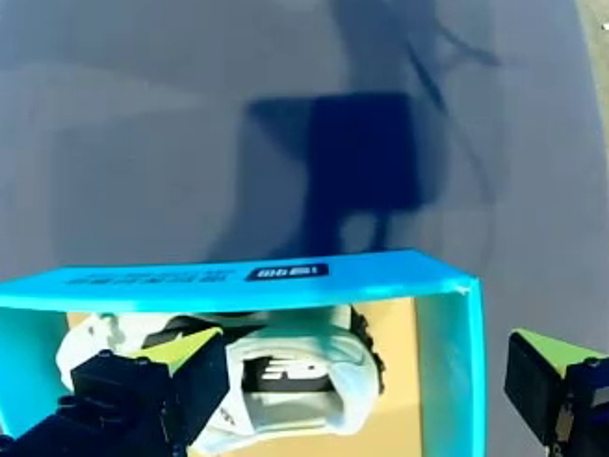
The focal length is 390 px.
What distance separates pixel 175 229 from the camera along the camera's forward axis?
0.35 metres

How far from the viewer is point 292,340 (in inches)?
10.43

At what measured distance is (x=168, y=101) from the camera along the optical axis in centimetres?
34.6

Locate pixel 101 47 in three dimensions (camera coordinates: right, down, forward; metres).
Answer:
(-0.225, -0.181, 0.346)

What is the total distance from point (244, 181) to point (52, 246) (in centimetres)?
22.8

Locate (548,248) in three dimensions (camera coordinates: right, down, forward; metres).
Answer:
(0.242, 0.025, 0.339)

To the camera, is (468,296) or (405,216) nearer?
(468,296)

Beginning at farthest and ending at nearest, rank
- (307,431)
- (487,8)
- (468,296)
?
(487,8), (307,431), (468,296)

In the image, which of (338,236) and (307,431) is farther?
(338,236)

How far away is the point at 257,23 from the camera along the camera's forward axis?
1.111 ft

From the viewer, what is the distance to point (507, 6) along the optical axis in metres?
0.33

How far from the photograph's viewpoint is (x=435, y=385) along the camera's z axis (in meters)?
0.29

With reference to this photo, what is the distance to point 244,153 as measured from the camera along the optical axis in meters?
0.35

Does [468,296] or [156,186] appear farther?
[156,186]

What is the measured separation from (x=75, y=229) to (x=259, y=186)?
0.665ft

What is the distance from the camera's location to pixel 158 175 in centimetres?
35.0

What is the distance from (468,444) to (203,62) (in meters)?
0.39

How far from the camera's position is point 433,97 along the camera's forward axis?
13.22 inches

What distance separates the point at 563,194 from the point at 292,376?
0.31 metres

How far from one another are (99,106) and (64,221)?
0.402 ft

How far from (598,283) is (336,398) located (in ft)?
1.00

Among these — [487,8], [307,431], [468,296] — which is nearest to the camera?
[468,296]

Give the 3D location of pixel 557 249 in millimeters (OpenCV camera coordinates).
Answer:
(254, 28, 339)
